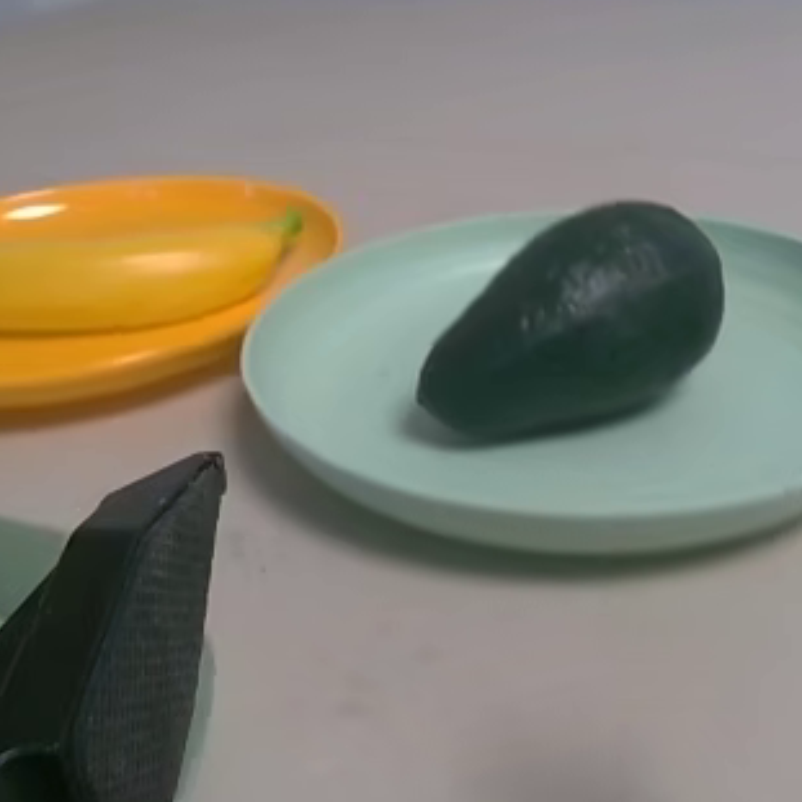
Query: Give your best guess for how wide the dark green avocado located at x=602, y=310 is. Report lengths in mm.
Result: To grasp the dark green avocado located at x=602, y=310, the gripper must open about 53 millimeters.
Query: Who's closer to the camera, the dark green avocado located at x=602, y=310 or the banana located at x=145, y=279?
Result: For the dark green avocado located at x=602, y=310 versus the banana located at x=145, y=279, closer to the camera is the dark green avocado.
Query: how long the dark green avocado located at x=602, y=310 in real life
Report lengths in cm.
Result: In the real world, the longest dimension of the dark green avocado located at x=602, y=310 is about 7.9 centimeters.
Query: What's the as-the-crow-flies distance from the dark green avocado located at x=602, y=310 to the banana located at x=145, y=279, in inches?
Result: The segment joining the dark green avocado located at x=602, y=310 and the banana located at x=145, y=279 has a length of 6.6 inches.
